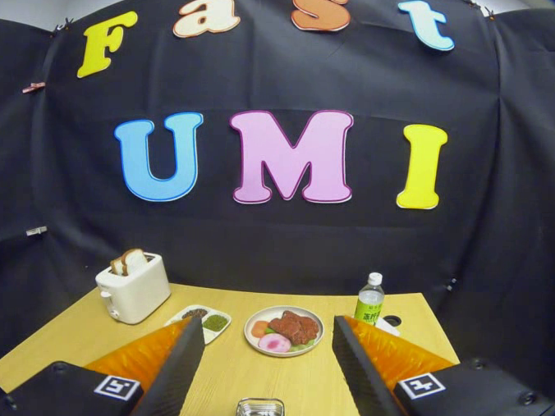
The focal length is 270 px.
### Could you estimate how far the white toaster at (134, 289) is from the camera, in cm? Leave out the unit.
63.3

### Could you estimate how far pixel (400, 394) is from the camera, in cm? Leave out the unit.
6.2

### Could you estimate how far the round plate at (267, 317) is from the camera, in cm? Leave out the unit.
69.3

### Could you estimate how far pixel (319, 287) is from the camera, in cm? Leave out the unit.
86.9

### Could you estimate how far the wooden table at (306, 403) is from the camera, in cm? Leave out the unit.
37.8

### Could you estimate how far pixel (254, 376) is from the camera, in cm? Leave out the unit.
46.8

